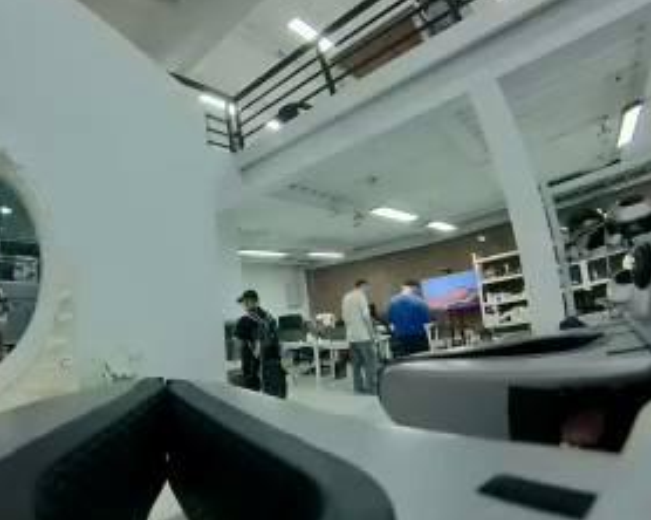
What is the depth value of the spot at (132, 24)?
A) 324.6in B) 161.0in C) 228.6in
B)
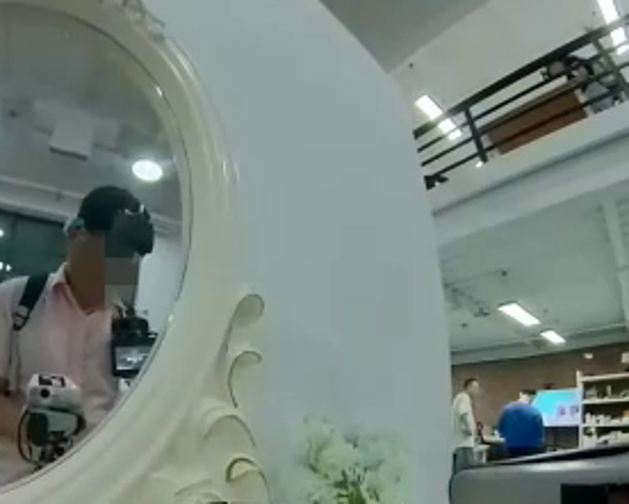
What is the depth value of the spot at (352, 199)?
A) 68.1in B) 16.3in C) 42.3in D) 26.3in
D)
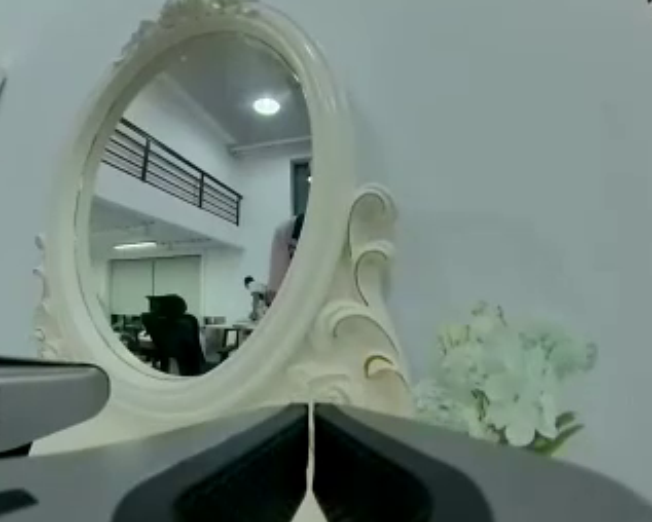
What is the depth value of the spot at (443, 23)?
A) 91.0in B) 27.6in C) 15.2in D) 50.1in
C)
